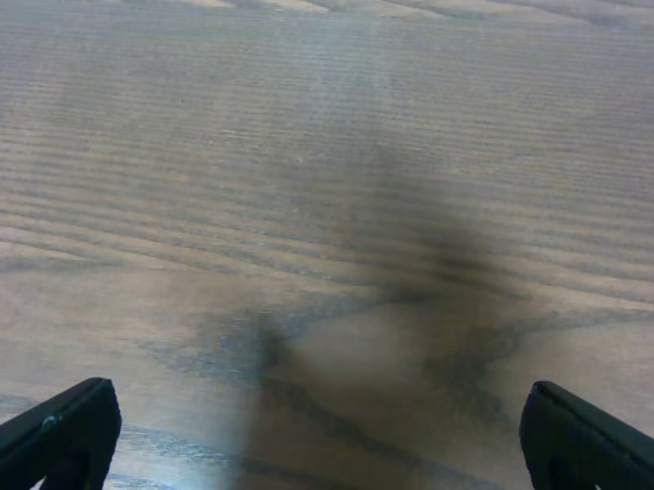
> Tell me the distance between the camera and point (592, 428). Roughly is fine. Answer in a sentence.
The camera's distance to point (592, 428) comes out to 7 centimetres.
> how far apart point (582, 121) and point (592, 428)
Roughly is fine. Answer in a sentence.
The straight-line distance between point (582, 121) and point (592, 428) is 21 centimetres.
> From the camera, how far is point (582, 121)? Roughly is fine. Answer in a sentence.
Point (582, 121) lies at roughly 24 centimetres from the camera.
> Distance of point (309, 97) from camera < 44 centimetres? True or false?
True.
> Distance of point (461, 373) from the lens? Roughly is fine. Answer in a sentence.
The camera sees point (461, 373) at a depth of 18 centimetres.
